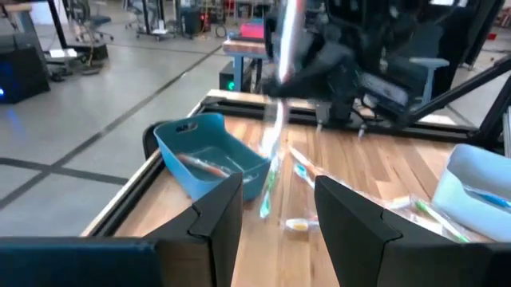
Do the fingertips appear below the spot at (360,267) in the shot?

No.

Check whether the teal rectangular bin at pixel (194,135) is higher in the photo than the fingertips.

Yes.

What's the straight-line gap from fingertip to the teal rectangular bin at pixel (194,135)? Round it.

About 0.44 meters.

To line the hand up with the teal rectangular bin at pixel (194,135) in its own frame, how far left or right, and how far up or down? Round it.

Left: 0.14 meters and down: 0.11 meters.

